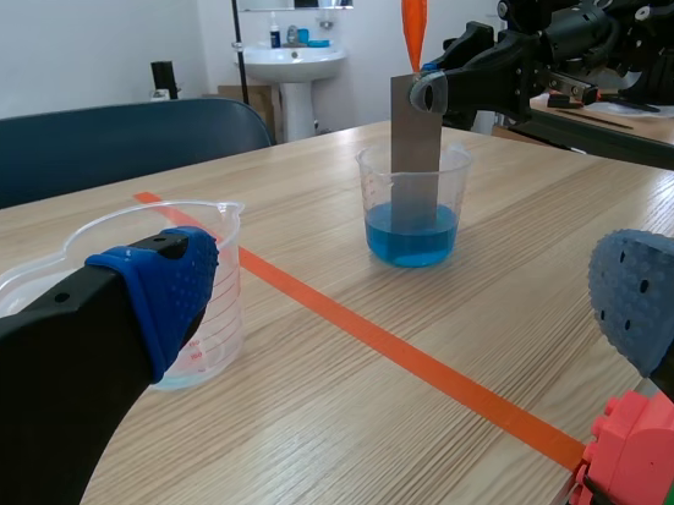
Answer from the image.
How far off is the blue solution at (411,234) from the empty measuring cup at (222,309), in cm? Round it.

about 17 cm

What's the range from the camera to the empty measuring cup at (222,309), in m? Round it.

about 0.26 m

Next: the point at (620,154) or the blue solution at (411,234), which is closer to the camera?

the blue solution at (411,234)

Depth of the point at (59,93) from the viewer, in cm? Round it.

about 185 cm

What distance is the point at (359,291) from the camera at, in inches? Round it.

about 14 in

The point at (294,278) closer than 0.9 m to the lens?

yes

